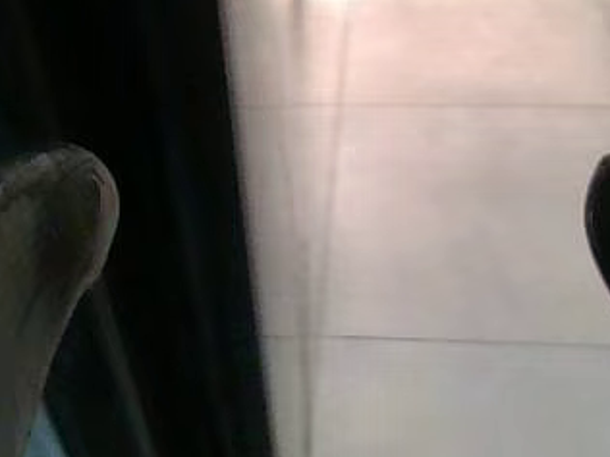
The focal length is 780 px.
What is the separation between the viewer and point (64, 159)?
96mm

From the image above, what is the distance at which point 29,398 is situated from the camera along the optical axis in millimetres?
81

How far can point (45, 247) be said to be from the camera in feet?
0.274

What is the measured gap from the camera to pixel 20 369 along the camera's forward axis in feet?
0.248

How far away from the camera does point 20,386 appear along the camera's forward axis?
0.250ft
